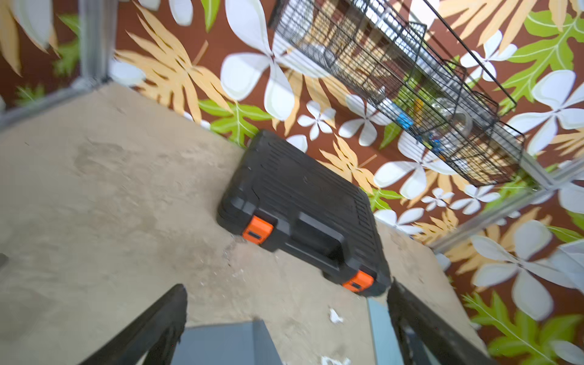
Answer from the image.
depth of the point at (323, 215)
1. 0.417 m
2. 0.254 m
1. 0.417 m

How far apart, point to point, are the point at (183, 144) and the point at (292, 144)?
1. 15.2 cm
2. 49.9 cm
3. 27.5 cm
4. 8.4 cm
3. 27.5 cm

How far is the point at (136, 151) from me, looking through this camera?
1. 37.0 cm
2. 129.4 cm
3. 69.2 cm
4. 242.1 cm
1. 37.0 cm

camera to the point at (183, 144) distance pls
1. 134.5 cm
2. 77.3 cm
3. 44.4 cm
3. 44.4 cm

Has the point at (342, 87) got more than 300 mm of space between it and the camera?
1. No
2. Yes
2. Yes

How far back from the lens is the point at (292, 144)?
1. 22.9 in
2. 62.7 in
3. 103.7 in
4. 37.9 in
1. 22.9 in

